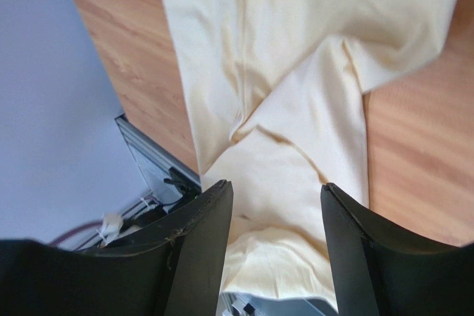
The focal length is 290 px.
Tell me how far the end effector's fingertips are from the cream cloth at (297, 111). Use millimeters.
131 mm.
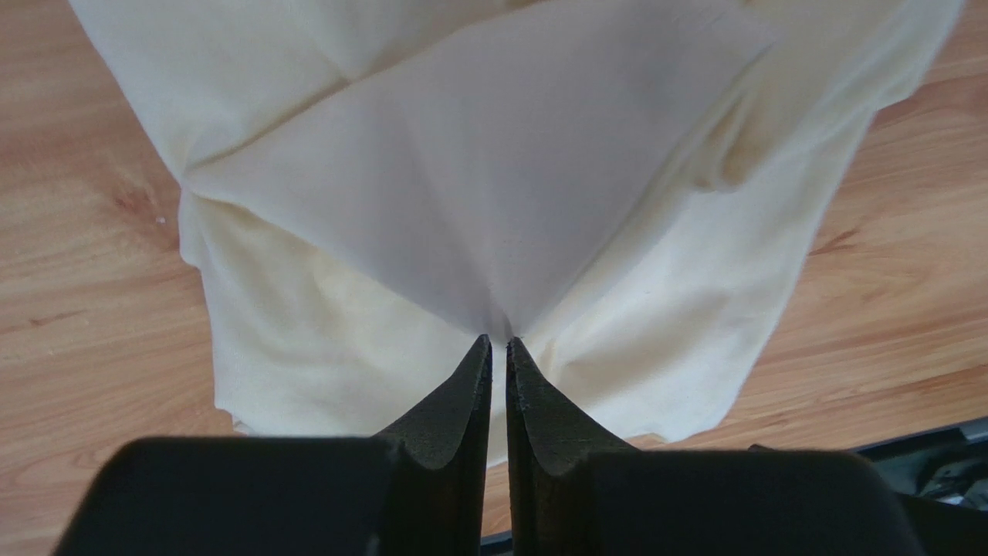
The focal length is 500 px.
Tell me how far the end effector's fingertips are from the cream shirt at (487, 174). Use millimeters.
58 mm.
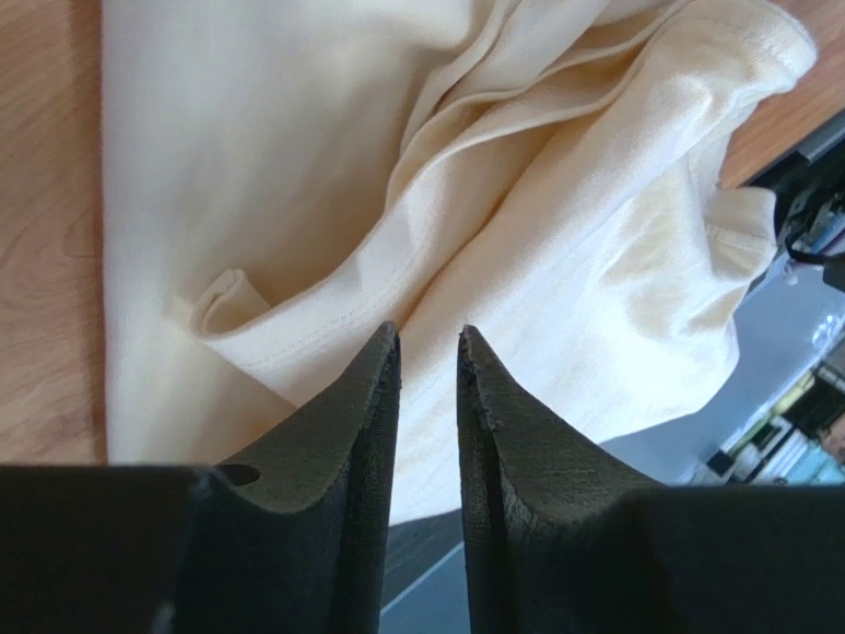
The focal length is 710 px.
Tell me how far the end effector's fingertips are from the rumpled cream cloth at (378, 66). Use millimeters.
68 mm.
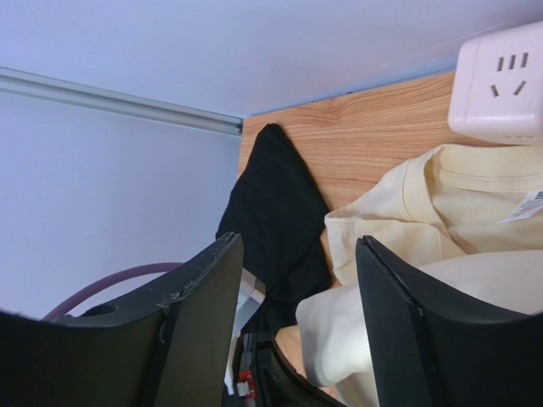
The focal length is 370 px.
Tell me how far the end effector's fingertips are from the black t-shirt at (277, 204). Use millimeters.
337 mm.
